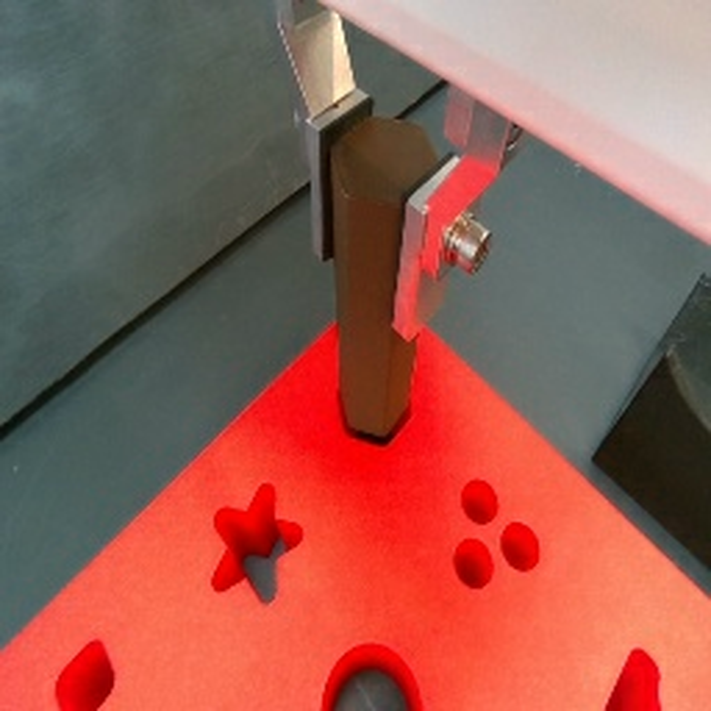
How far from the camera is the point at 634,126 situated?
0.061 metres

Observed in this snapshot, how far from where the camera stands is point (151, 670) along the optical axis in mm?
158

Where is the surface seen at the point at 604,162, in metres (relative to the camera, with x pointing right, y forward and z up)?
(0.039, 0.065, 0.022)

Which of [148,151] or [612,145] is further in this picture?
[148,151]

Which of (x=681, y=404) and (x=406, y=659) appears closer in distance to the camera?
(x=406, y=659)

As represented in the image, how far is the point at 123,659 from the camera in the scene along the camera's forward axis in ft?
0.525

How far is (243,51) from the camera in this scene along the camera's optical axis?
0.315m

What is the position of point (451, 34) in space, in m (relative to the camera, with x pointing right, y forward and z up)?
(0.017, 0.072, 0.041)

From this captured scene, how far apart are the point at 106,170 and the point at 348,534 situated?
0.768 ft

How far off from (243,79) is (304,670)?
0.293 m

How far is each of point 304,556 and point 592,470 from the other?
0.167m

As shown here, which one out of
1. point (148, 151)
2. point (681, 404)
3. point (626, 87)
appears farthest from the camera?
point (148, 151)

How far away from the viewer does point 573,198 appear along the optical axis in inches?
13.28

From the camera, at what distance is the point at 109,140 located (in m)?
0.277

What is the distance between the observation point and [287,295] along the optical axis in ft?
0.992

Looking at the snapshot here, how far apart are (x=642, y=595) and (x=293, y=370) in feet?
0.529

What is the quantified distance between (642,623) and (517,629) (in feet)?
0.151

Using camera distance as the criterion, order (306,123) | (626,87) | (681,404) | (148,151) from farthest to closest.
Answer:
1. (148,151)
2. (681,404)
3. (306,123)
4. (626,87)

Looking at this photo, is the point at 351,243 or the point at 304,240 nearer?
the point at 351,243

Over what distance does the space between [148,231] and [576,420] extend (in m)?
0.285

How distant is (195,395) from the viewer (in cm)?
26.9

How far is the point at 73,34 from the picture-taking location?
26.4 centimetres

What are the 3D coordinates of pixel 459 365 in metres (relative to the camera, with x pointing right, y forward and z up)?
(0.055, 0.213, -0.002)
